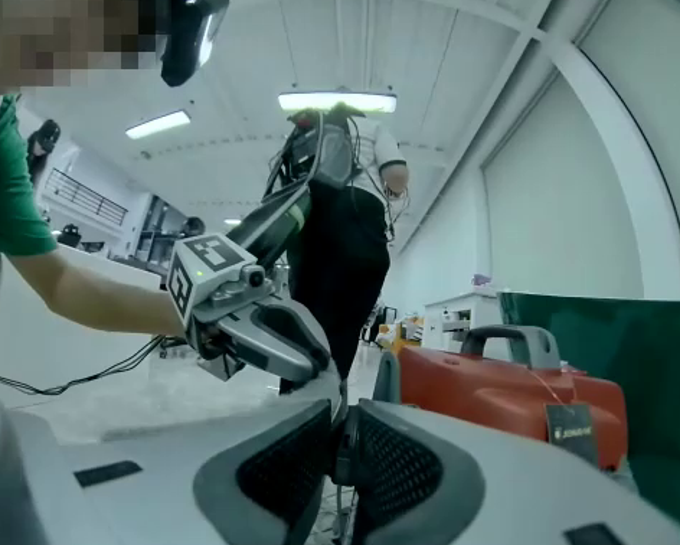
nearer the camera? point column 189, row 296 or point column 418, row 229 Point column 189, row 296.
which is deeper point column 491, row 216 or point column 238, row 152 Point column 238, row 152.
At what distance from the camera does point column 539, row 286 appear? Roughly 1.31 metres.
Between point column 491, row 216 and point column 418, row 229, what's the distance? Roughly 2.42 metres.
Which of point column 224, row 123 and point column 517, row 149 is the camera farther from? Point column 224, row 123.
